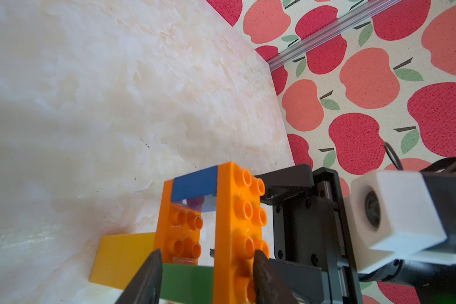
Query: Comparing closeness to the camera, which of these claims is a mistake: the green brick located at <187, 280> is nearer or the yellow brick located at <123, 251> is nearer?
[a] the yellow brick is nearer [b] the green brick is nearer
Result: [a]
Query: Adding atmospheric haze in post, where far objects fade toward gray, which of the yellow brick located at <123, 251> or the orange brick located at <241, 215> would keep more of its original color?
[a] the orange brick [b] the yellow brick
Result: [a]
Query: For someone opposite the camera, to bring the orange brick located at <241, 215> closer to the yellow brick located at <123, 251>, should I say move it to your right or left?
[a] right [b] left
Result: [a]
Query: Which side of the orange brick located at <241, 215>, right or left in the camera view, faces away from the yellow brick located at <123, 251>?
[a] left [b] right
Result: [b]
